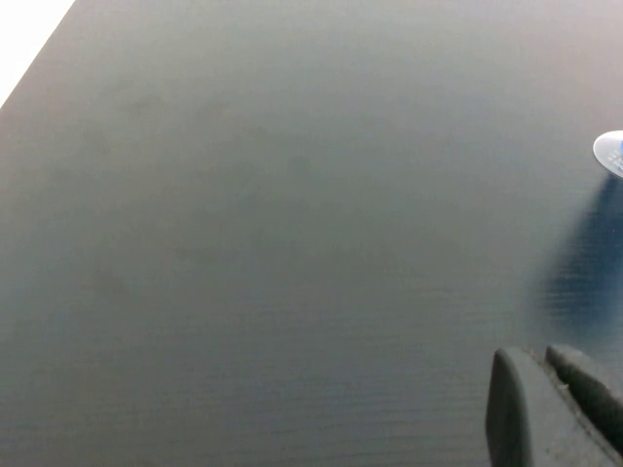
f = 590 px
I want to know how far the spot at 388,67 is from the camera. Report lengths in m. 0.394
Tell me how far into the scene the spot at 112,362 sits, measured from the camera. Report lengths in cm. 19.6
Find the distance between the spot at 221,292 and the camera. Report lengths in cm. 22.4
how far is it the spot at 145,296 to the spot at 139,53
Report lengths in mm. 226
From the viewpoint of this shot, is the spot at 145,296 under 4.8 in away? no
